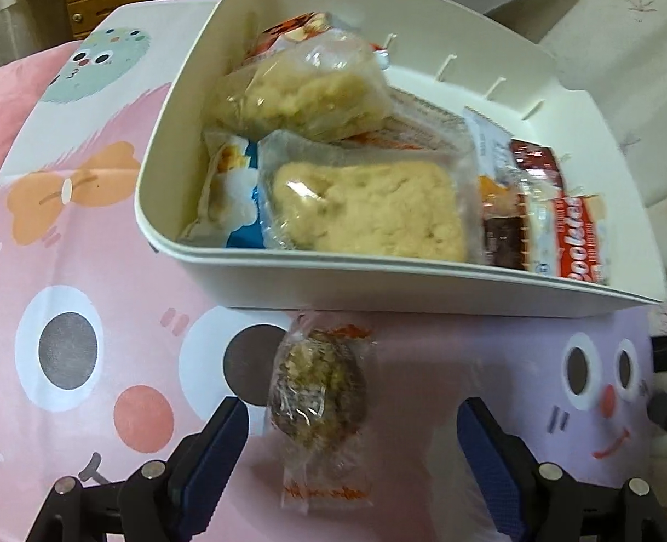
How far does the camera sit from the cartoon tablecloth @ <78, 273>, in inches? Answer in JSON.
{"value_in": 5.8}
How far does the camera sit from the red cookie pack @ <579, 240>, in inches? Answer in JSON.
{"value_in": 6.7}
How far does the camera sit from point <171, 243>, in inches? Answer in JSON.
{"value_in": 3.2}
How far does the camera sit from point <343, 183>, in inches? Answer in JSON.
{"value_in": 5.1}
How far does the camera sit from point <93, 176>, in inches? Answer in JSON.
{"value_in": 6.6}
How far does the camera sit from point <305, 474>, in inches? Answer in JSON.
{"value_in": 4.9}
